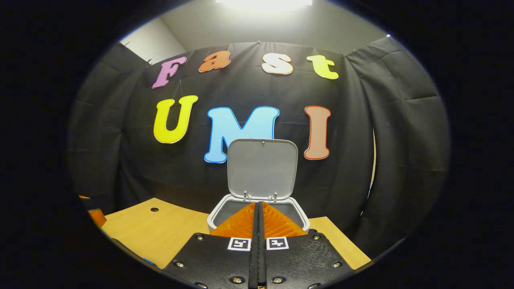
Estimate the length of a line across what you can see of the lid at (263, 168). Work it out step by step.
Physical size ≈ 19.4 cm
Edge pixels: (227, 167), (296, 170)
Size in pixels = √((296 - 227)² + (170 - 167)²) = 69 px
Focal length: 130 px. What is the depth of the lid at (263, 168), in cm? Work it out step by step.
Distance = focal length · physical size / size in pixels = 130 · 19.4 / 69 = 36.6 cm
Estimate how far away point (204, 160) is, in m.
0.58
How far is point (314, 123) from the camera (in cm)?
58.0
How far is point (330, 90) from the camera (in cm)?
58.5
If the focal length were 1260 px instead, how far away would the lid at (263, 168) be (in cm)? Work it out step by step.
Distance = focal length · physical size / size in pixels = 1260 · 19.4 / 69 = 354.3 cm
